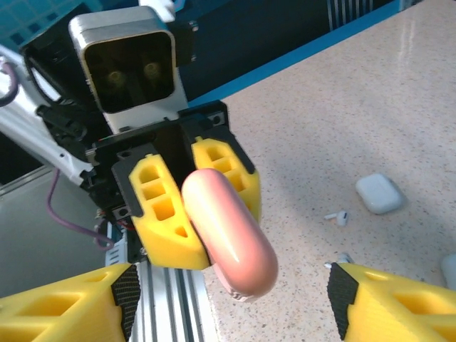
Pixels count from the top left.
the white case z distance from camera (inches)	15
required jaw opening for the white case (inches)	2
